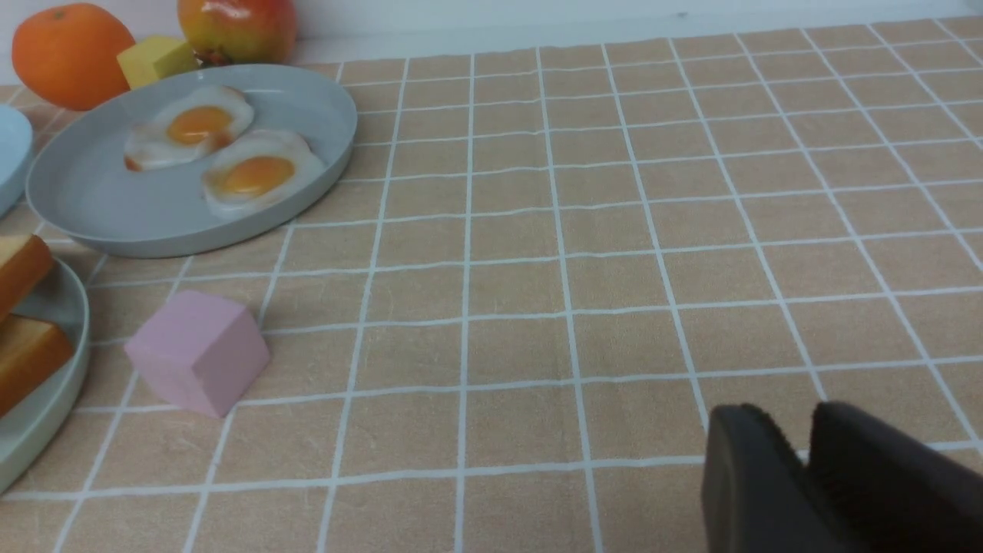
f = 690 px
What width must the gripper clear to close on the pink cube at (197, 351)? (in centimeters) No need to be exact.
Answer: 5 cm
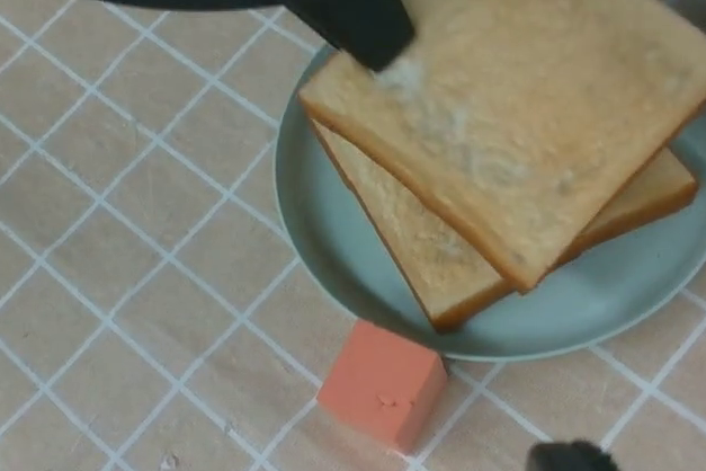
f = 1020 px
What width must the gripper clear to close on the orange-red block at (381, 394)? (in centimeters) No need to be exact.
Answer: 4 cm
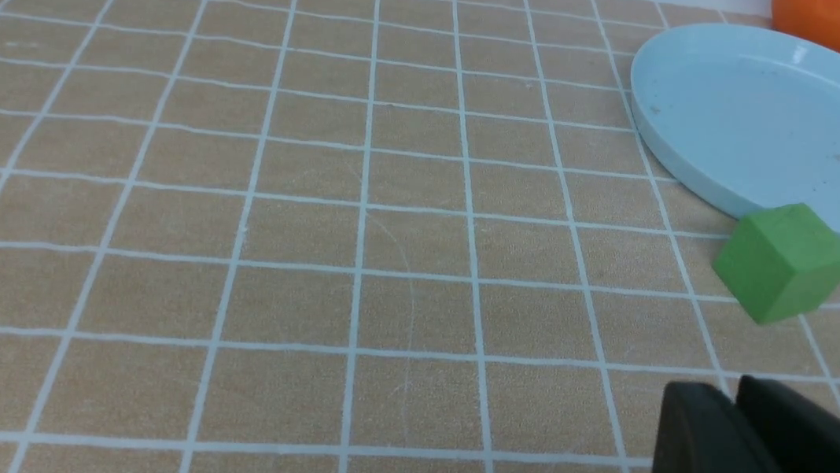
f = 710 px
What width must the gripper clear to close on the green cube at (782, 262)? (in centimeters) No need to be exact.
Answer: 5 cm
